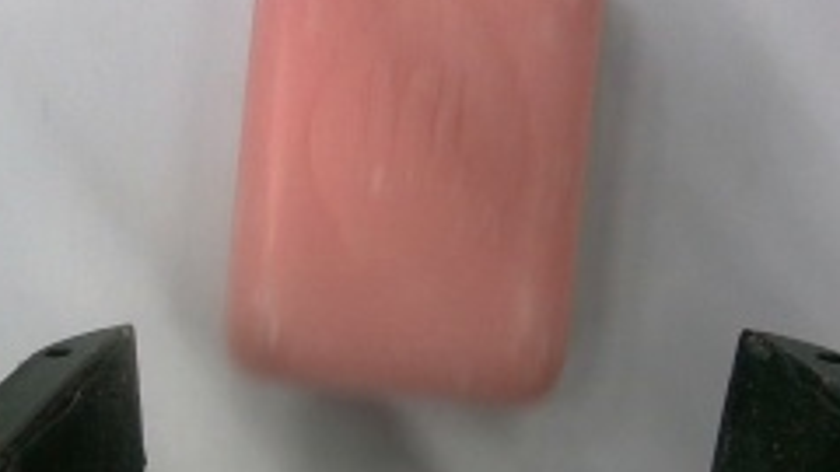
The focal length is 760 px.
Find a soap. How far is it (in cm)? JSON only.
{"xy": [418, 159], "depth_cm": 10.9}
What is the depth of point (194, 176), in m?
0.140
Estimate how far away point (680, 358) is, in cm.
14.3
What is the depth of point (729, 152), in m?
0.141
